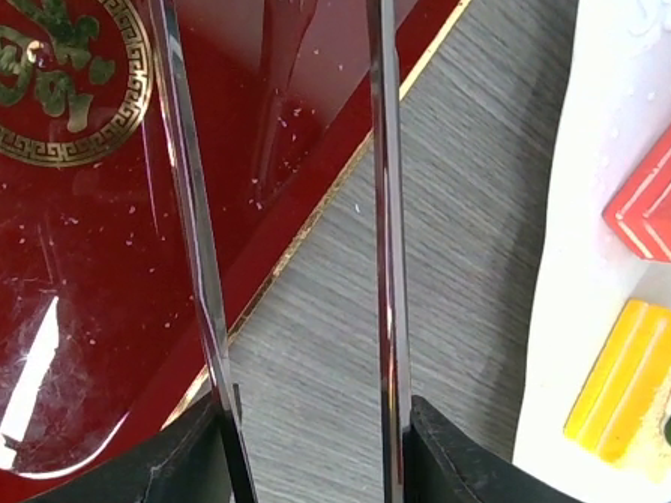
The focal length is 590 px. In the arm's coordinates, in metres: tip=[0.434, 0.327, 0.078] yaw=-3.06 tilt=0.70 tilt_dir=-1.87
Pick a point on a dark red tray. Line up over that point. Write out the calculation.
Dark red tray: pixel (21, 337)
Spot straight below the gripper: (268, 351)
Offset right in the picture ≈ -0.075 m
Offset up in the picture ≈ 0.010 m
Picture right, in the arm's axes = (cos(yaw), sin(yaw)) = (cos(-3.06), sin(-3.06)) = (-0.997, -0.082)
Picture up, in the arm's axes = (-sin(yaw), cos(yaw)) = (0.082, -0.997)
Move = offset right * picture right + offset up * picture up = -0.075 * (-0.997, -0.082) + 0.010 * (0.082, -0.997) = (0.076, -0.004) m
Goal = tip + move = (0.434, 0.327) + (0.076, -0.004) = (0.510, 0.323) m
Distance to move = sqrt(0.076^2 + (-0.004)^2) = 0.076 m
Lined up before moving (within 0.02 m)? 0.076 >= 0.02, so no
